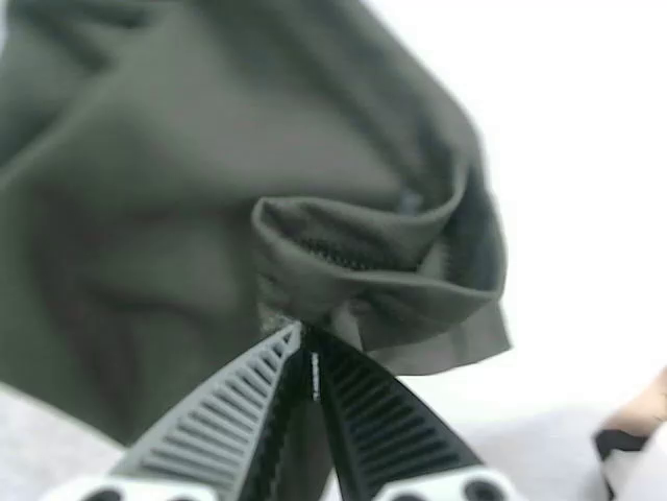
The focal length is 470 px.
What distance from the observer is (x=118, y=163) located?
0.420 ft

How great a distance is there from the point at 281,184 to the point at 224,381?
5.7 centimetres

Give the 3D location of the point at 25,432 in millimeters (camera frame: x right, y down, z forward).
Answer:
(-131, 77, 199)

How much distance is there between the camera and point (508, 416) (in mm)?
188

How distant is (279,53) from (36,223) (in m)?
0.08

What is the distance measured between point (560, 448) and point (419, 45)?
0.17 m

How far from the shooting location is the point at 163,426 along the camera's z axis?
0.09m

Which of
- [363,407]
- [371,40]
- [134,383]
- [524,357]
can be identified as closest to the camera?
[363,407]

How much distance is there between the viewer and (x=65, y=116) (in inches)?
5.00

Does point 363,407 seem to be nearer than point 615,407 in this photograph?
Yes

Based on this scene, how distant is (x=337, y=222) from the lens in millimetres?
132

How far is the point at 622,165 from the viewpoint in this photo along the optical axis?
15.1 cm

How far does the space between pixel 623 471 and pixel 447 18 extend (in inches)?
7.07

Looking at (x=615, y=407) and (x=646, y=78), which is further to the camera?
(x=615, y=407)

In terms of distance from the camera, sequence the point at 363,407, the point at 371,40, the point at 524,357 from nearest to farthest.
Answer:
the point at 363,407 < the point at 371,40 < the point at 524,357

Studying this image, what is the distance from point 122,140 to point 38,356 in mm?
76

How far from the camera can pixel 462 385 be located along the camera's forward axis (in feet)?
0.60

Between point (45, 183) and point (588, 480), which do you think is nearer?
point (45, 183)

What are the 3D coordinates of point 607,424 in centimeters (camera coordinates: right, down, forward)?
(10.8, 6.9, 18.8)

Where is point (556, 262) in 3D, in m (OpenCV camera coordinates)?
(0.077, 0.004, 0.164)

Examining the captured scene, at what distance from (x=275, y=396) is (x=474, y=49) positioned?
0.371 feet

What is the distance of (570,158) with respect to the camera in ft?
0.49

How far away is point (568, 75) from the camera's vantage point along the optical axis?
0.14 meters
